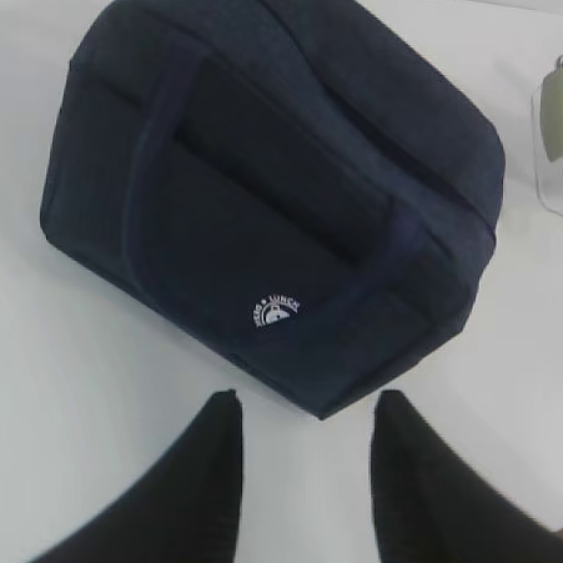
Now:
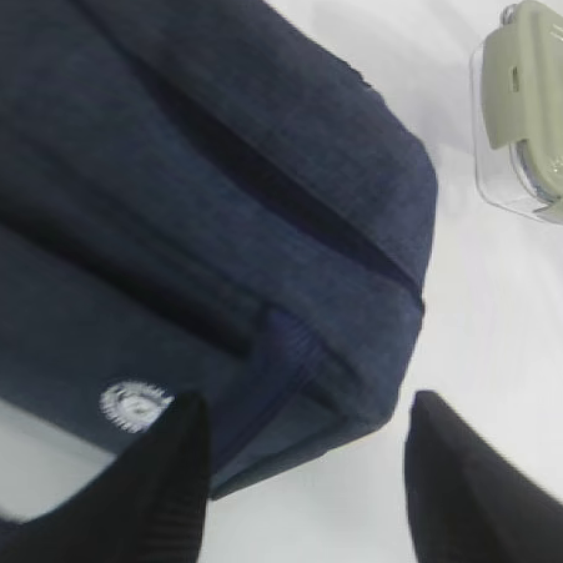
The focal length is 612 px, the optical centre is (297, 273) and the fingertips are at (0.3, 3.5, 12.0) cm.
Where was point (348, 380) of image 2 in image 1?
[445, 257]
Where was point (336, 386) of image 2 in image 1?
[435, 264]
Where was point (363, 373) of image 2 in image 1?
[455, 254]
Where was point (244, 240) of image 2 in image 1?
[374, 167]
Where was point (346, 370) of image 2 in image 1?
[443, 250]
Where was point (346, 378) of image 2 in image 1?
[443, 256]
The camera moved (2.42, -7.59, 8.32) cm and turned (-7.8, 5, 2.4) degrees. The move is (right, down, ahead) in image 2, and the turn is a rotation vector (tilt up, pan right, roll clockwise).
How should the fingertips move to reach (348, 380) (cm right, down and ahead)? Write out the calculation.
Match in image 1: (445, 257)
Lens distortion: small
Without the rotation = (445, 257) rotated by (7.8, -5, -2.4) degrees = (388, 169)
Shift in y = 169 − 380 = -211 px
Pixels from centre = 169 − 273 = -104 px
Depth = (focal length × move down − pixels from centre × move ahead) / shift = (612 × (-7.59) − (-104) × 8.32) / (-211) = (-4645.08 − (-865.28)) / (-211) = -3779.8 / (-211) = 17.9 cm
Right of the camera = (x − centre x) × depth / focal length = (348 − 297) × 17.9 / 612 = 1.5 cm
Down from the camera = (y − centre y) × depth / focal length = (380 − 273) × 17.9 / 612 = 3.1 cm
Offset = (right, down, depth) − fingertips = (1.5, 3.1, 17.9) − (0.3, 3.5, 12.0) = (1.2, -0.4, 5.9) cm
Between the fingers? no
